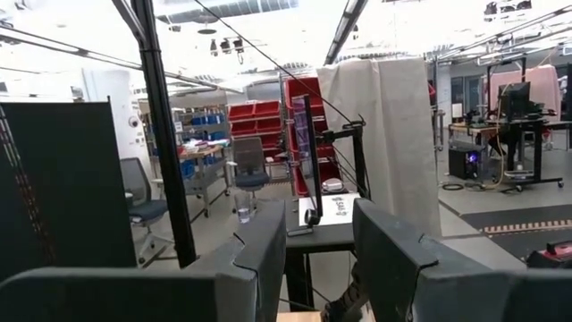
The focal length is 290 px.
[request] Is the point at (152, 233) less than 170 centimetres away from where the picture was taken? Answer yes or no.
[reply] No.
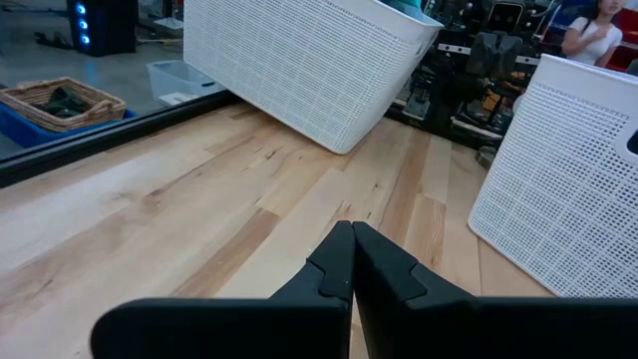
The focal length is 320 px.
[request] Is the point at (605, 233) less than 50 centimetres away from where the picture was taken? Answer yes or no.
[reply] Yes.
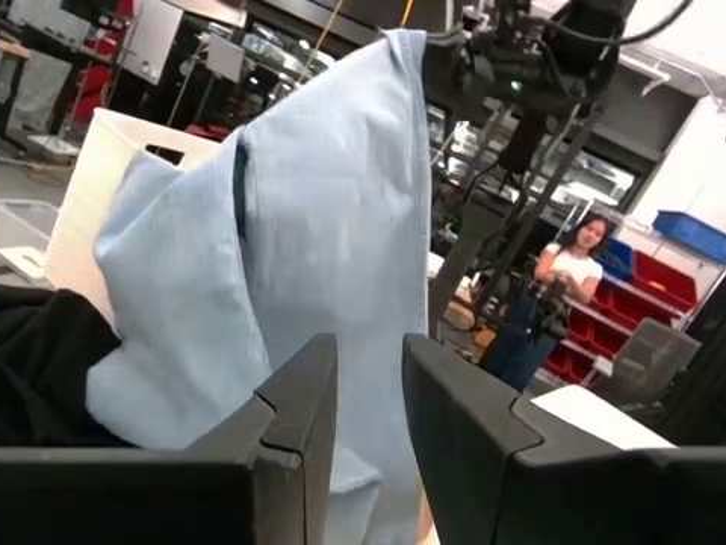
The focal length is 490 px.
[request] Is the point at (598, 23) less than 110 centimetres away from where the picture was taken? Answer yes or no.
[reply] Yes.
